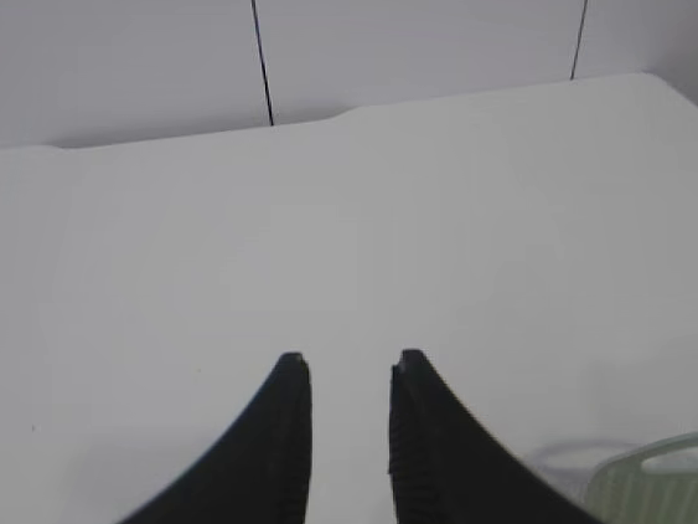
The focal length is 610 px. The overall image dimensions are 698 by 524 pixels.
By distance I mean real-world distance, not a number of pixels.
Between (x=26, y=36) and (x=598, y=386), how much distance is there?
67.6 cm

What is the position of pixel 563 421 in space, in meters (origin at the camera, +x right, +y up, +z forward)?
(0.143, -0.106, 0.412)

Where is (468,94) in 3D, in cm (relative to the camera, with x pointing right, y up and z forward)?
(15.4, 21.6, 78.1)

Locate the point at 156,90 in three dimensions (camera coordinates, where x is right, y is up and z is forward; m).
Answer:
(-0.231, 0.207, 0.730)

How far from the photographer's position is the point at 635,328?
0.47 m

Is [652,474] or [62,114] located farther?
[62,114]

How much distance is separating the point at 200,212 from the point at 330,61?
253 mm

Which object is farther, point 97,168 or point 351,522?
point 97,168

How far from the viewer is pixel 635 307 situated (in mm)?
482

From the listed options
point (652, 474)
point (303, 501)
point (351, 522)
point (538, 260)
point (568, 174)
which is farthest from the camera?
point (568, 174)

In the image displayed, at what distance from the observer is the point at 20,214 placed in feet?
2.14

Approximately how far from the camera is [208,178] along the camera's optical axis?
2.224ft

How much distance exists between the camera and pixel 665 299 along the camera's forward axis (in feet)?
1.59

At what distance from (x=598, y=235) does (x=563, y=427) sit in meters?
0.21

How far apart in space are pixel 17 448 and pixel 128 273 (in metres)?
0.18

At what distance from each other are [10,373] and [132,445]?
0.14 m

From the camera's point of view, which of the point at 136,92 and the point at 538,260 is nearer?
the point at 538,260

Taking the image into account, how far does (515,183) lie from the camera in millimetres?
623

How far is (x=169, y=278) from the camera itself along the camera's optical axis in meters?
0.56

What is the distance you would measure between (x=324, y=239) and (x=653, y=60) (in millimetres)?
523

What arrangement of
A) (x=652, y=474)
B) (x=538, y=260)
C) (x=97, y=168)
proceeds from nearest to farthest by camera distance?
1. (x=652, y=474)
2. (x=538, y=260)
3. (x=97, y=168)

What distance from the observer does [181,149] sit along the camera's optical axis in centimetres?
73.1

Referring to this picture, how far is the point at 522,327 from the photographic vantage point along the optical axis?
476 millimetres
